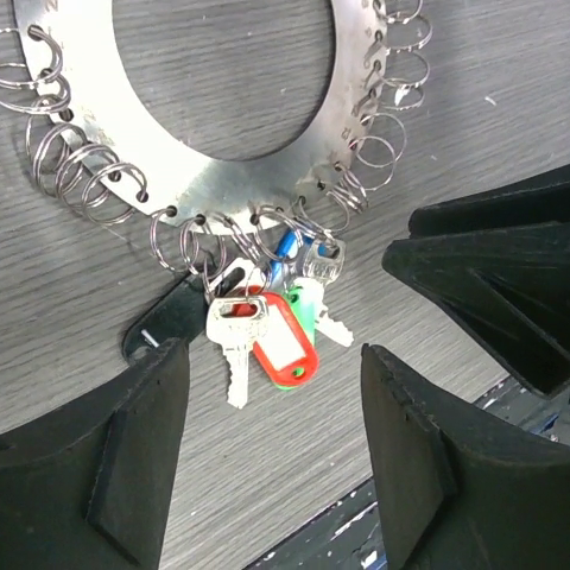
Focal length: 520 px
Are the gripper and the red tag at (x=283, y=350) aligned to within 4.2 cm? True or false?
false

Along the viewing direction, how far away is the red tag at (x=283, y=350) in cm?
21.6 cm

